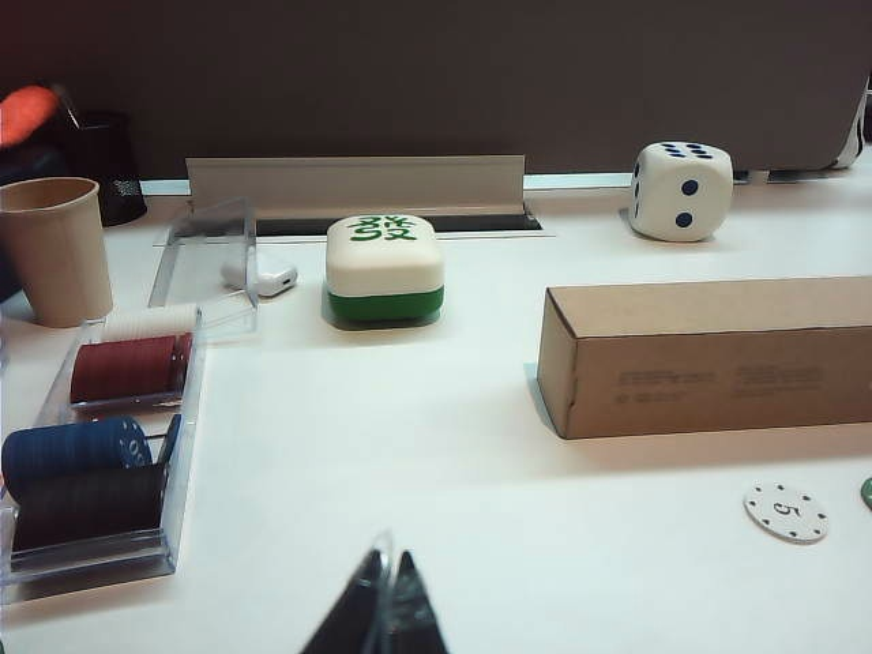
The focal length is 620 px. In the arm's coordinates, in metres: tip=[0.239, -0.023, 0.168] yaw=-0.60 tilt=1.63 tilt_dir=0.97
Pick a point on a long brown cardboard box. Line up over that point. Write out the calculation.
Long brown cardboard box: pixel (755, 353)
Spot straight below the gripper: below the image
Offset right in the image ~ 0.173 m
Offset up in the image ~ 0.232 m
Image right, in the arm's axes = (cos(yaw), sin(yaw)) = (cos(-0.60), sin(-0.60)) = (0.825, -0.565)
Image up, in the arm's axes = (-sin(yaw), cos(yaw)) = (0.565, 0.825)
Move = offset right * image right + offset up * image up = 0.173 * (0.825, -0.565) + 0.232 * (0.565, 0.825) = (0.274, 0.094) m
New position = tip + move = (0.239, -0.023) + (0.274, 0.094) = (0.513, 0.071) m
Distance to move = sqrt(0.274**2 + 0.094**2) = 0.290 m
Lined up before the move (within 0.02 m)? 0.290 >= 0.02, so no
